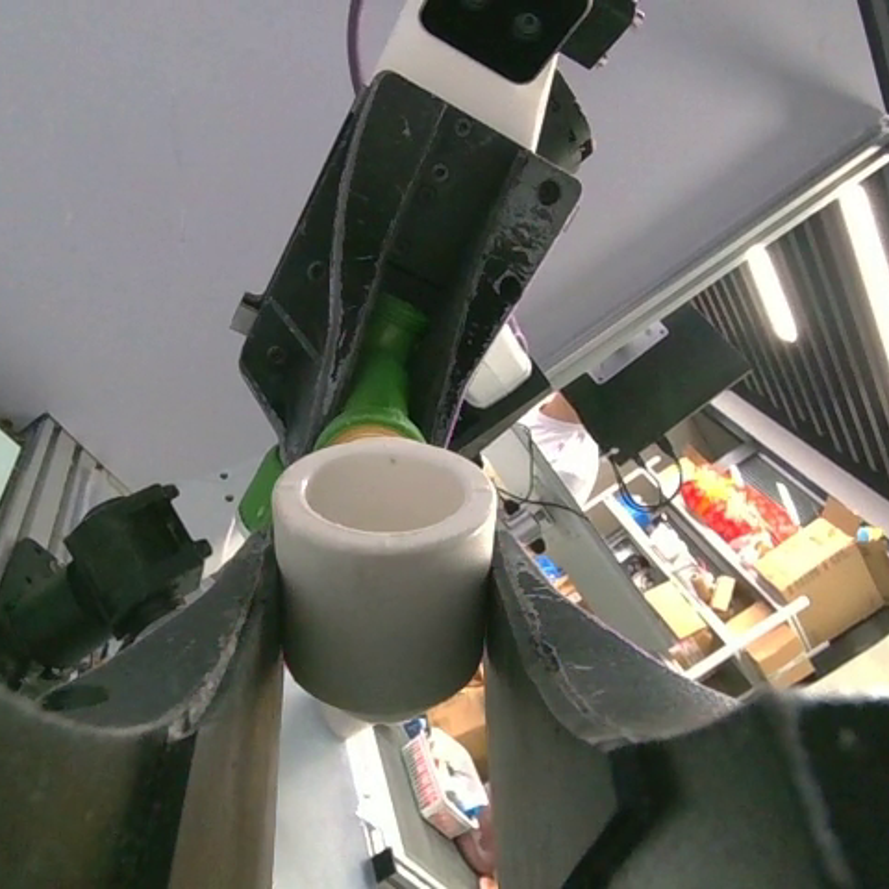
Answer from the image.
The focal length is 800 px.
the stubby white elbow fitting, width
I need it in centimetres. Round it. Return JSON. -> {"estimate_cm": 3}
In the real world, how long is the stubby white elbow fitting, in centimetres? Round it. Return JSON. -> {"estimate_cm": 4}
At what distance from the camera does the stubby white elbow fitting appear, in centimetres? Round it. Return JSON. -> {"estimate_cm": 13}
